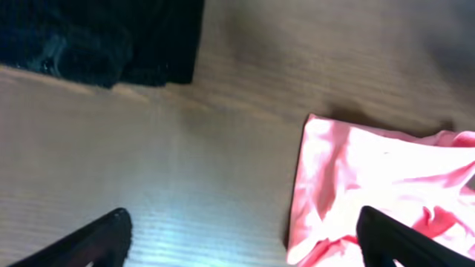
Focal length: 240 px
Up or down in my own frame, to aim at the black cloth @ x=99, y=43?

Up.

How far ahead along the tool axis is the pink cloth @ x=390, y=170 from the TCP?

14.7cm.

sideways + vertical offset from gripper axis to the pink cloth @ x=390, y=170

16.5cm right / 7.9cm down.

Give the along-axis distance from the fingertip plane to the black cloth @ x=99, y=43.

17.7cm.

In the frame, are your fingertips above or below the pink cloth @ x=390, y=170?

Below.

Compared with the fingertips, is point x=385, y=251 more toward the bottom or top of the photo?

Bottom.

